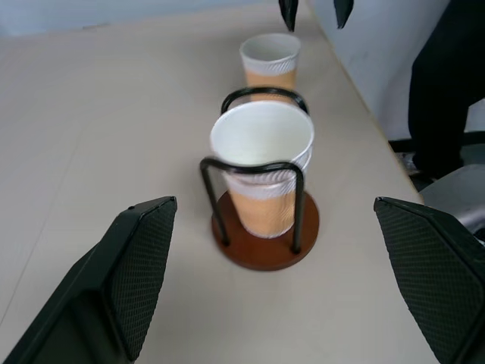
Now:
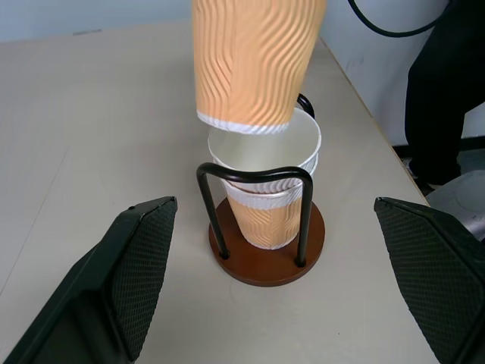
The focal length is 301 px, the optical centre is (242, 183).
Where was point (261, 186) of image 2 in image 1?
[258, 178]
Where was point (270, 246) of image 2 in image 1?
[268, 235]
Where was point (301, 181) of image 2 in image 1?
[294, 174]
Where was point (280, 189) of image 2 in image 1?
[276, 181]
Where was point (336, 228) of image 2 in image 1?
[331, 218]
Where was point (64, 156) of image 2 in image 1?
[74, 149]
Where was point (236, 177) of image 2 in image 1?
[236, 170]
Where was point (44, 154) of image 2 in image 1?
[55, 147]
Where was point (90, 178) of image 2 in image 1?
[99, 170]
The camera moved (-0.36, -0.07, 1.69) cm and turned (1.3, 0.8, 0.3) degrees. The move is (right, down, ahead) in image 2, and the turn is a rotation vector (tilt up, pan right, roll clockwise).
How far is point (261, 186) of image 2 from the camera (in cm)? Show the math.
Match in image 1: (258, 178)
Lens distortion: small
With the camera's turn undone = (258, 178) rotated by (-1.3, -0.8, -0.3) degrees = (254, 185)
Disparity in x = 254 − 261 = -7 px, too small to triangulate
Depth ≈ 17.3 cm
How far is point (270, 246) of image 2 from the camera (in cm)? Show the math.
Match in image 1: (268, 235)
Lens distortion: small
With the camera's turn undone = (268, 235) rotated by (-1.3, -0.8, -0.3) degrees = (264, 242)
Disparity in x = 264 − 270 = -6 px, too small to triangulate
Depth ≈ 24.8 cm
